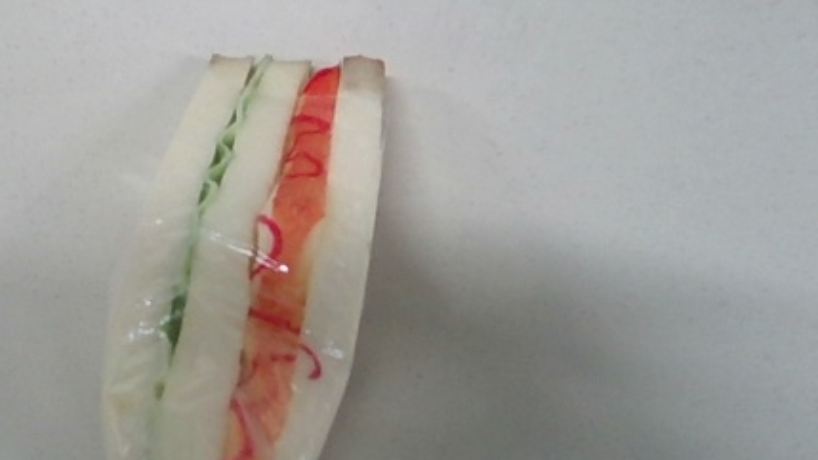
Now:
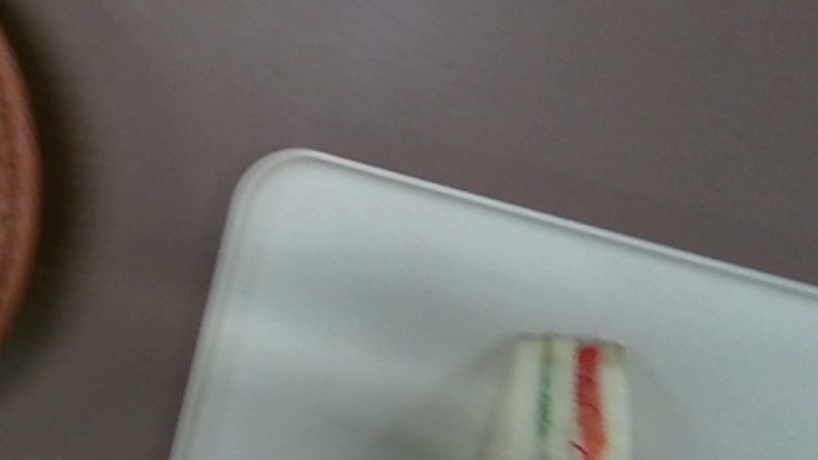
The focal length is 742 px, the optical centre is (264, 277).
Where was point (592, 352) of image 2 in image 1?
[333, 76]
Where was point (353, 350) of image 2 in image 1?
out of view
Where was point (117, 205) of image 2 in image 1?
out of view
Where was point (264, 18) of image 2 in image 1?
out of view
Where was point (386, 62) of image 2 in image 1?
out of view
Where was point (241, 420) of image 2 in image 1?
out of view
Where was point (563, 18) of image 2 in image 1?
out of view
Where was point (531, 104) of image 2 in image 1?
out of view
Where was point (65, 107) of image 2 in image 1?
out of view
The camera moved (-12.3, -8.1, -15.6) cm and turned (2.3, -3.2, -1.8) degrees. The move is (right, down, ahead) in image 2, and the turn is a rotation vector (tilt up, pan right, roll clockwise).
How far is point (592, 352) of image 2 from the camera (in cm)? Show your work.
In image 1: (333, 76)
Lens distortion: small
With the camera's turn undone = (333, 76) rotated by (-2.3, 3.2, 1.8) degrees = (380, 109)
Shift in y = 109 − 352 = -243 px
Pixels from centre = 109 − 277 = -168 px
Depth = (focal length × move down − pixels from centre × move ahead) ÷ shift = (742 × (-8.1) − (-168) × (-15.6)) ÷ (-243) = (-6010.2 − 2620.8) ÷ (-243) = -8631 ÷ (-243) = 35.5 cm
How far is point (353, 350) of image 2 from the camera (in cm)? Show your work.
In image 1: out of view, so can't triangulate
Depth ≈ 38.0 cm
